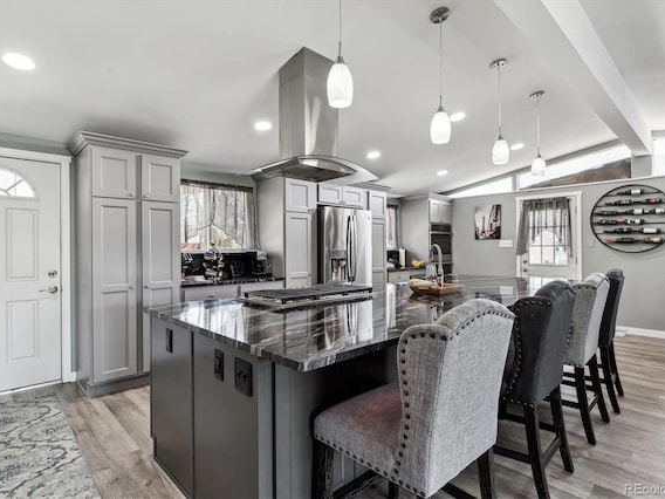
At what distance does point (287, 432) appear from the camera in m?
1.37

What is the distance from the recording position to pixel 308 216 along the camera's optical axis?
4.64m

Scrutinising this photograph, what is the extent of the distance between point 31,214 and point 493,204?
6.39 metres

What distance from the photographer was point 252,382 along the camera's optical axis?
1.30 m

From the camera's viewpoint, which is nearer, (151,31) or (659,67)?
(151,31)

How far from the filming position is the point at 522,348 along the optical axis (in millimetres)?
1708

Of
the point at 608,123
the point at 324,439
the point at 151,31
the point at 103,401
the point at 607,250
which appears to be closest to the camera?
the point at 324,439

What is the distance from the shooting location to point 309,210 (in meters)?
4.65

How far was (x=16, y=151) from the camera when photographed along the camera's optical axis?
126 inches

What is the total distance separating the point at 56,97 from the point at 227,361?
2507mm

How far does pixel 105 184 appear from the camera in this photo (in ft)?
10.3

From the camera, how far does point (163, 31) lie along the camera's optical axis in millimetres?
2237

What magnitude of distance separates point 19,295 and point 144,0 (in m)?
2.72

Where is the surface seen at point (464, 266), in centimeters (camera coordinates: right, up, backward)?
(244, -32, -702)

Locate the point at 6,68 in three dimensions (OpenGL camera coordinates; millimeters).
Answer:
(-2060, 1142, -2340)

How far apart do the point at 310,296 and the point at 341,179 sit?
128 cm

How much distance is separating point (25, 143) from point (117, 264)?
4.43 feet

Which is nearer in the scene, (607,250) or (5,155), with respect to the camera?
(5,155)

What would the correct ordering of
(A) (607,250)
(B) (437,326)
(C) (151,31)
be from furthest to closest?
(A) (607,250)
(C) (151,31)
(B) (437,326)

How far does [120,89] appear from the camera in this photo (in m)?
2.68

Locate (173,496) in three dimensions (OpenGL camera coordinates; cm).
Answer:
(-77, -120, -182)

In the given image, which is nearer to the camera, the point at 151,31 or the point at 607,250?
the point at 151,31

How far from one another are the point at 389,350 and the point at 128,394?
2.53 meters
